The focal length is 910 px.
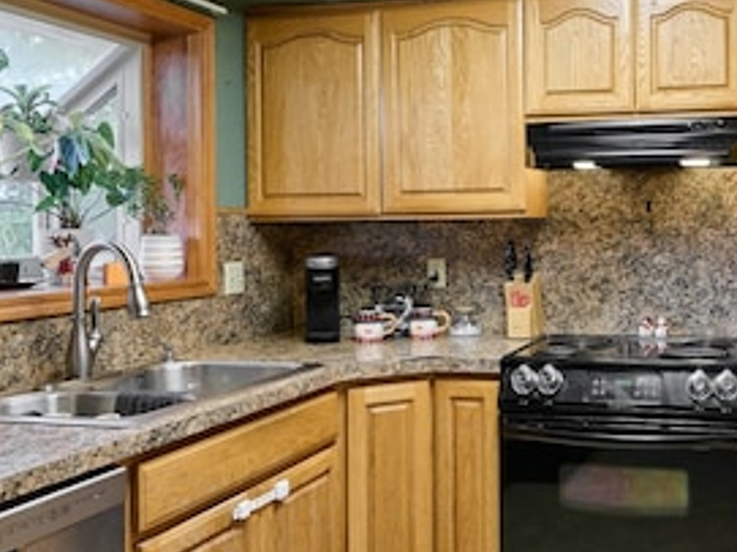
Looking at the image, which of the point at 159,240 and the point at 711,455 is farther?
the point at 159,240

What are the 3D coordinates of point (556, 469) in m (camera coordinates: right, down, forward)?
(0.56, 0.57, 2.63)

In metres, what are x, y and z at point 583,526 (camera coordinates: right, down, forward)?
(0.64, 0.74, 2.60)

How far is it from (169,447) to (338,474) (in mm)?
829

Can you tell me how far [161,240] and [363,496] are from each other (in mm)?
1035

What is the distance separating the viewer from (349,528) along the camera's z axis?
108 inches

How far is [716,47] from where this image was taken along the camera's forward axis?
9.13 feet

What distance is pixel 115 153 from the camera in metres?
3.11

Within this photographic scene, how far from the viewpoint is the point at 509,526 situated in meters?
2.69

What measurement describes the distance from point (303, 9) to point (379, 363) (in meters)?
1.35

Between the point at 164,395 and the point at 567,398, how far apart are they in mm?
1110

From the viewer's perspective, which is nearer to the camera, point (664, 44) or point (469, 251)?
point (664, 44)

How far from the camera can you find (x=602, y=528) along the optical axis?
2.57m

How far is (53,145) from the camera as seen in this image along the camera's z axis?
271cm

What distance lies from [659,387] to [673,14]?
47.9 inches

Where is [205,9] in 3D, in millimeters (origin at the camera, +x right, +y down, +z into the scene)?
(-509, -862, 3107)

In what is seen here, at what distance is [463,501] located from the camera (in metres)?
2.78

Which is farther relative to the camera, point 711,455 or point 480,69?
point 480,69

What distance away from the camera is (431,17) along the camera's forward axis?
3.14 m

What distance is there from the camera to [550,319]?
3.29 metres

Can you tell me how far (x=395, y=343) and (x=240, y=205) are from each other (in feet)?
2.45
